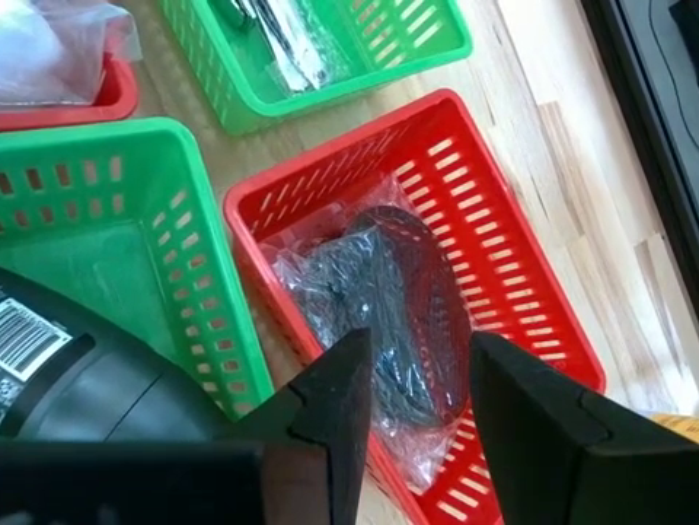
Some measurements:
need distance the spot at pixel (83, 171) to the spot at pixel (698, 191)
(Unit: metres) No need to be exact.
Around 2.44 m

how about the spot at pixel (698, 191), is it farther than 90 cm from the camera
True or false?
True

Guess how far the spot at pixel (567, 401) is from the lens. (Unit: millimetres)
Around 67 mm

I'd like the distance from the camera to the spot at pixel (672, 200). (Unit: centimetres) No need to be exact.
Around 35 cm

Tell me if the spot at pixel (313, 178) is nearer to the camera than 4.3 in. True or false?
False

